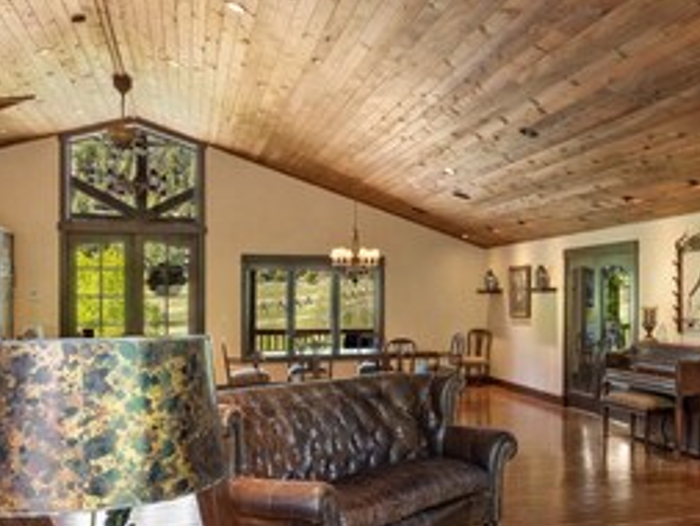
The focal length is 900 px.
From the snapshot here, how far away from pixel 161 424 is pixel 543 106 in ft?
18.3

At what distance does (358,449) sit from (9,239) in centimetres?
949

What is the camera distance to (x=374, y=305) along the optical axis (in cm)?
1421

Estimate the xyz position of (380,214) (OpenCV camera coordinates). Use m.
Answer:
(0.53, -0.71, 14.15)

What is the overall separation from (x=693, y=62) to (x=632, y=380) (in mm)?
4127

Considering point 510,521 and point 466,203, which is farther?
point 466,203

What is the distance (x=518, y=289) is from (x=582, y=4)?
852 cm

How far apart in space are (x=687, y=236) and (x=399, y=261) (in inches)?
239

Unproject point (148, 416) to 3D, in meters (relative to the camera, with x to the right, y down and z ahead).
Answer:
(-0.33, 0.27, 1.61)

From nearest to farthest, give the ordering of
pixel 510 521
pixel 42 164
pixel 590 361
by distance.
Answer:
pixel 510 521 < pixel 590 361 < pixel 42 164

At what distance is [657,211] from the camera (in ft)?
29.8

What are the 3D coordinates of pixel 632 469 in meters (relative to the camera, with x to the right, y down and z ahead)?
(2.34, 1.71, 7.12)

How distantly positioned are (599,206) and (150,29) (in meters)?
4.57

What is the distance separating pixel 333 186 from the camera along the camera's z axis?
1363cm

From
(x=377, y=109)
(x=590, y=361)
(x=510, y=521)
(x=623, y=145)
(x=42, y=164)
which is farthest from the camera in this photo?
(x=42, y=164)

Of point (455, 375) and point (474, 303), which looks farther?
point (474, 303)

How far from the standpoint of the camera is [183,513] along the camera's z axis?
4.19 meters

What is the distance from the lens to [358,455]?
524 centimetres

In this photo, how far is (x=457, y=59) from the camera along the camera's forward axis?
643 centimetres

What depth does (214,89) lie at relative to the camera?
33.4ft

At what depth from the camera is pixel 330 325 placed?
14190 mm

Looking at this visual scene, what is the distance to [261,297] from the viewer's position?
14.0 meters

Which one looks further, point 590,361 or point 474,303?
point 474,303
